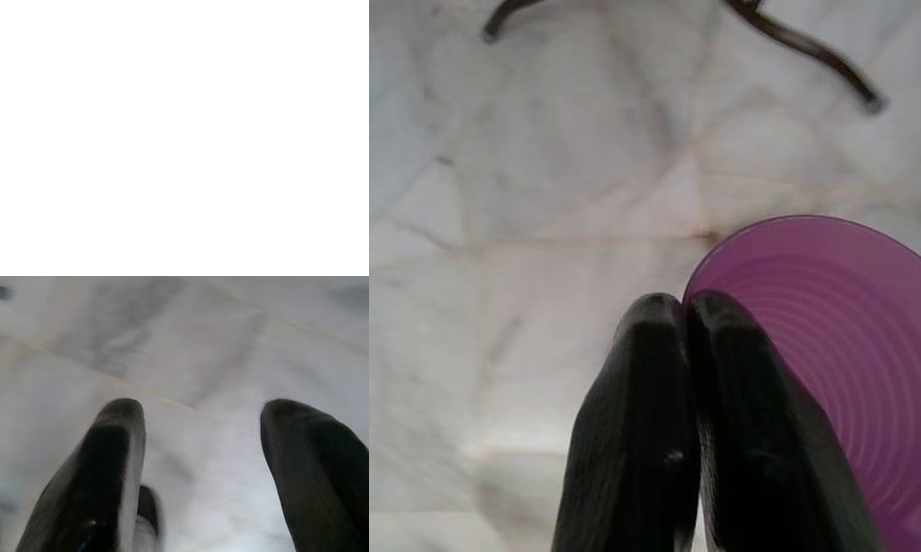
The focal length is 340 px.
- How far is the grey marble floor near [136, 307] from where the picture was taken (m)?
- I'd say 0.722 m.
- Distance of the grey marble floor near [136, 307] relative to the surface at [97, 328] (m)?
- Approximately 0.096 m.
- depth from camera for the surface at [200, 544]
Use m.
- About 0.607 m from the camera.
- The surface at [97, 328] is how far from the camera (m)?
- The surface at [97, 328] sits about 0.708 m away.
